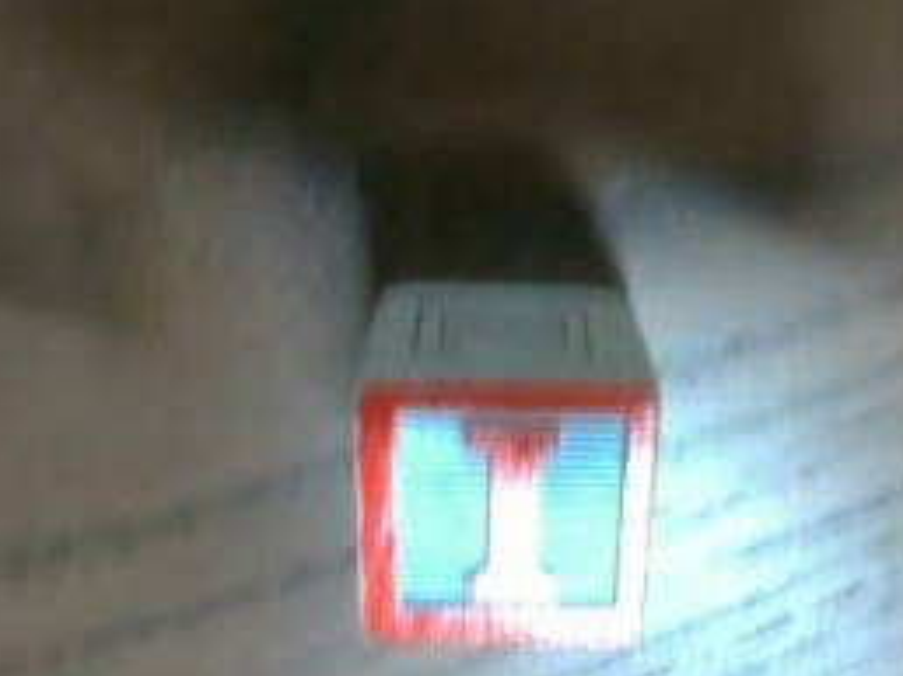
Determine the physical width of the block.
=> Approx. 2.9 cm
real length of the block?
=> Approx. 4.2 cm
